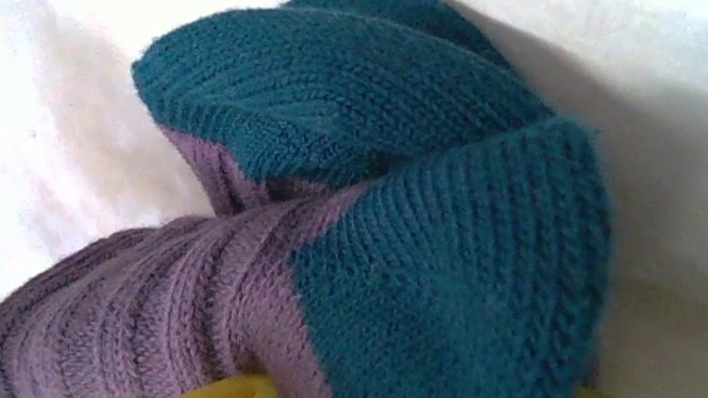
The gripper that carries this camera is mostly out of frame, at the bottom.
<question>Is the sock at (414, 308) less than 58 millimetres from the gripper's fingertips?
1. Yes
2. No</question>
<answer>1.</answer>
